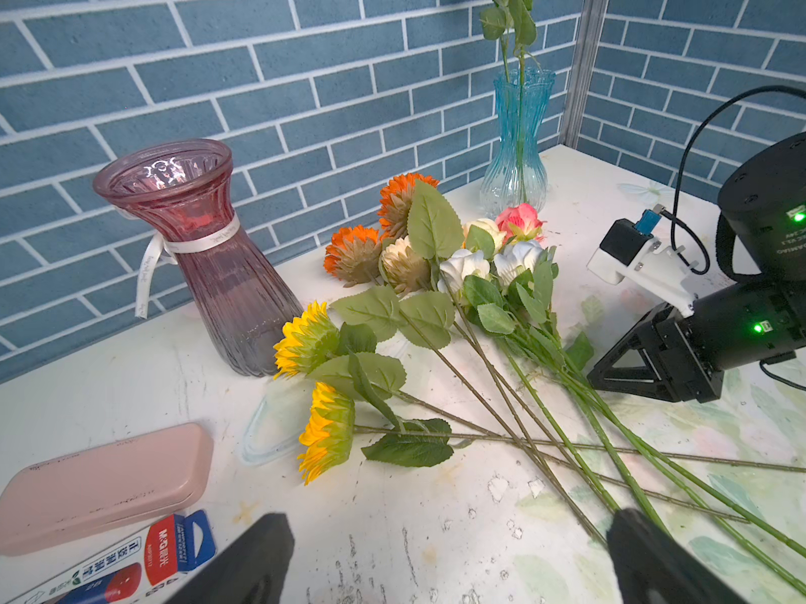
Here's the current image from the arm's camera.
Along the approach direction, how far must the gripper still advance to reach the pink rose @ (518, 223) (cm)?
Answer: 42.3 centimetres
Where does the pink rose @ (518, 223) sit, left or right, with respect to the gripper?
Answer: Right
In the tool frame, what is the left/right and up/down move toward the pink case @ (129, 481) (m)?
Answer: 0.281 metres left, 0.161 metres down
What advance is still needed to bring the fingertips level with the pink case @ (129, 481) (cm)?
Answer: 14.4 centimetres
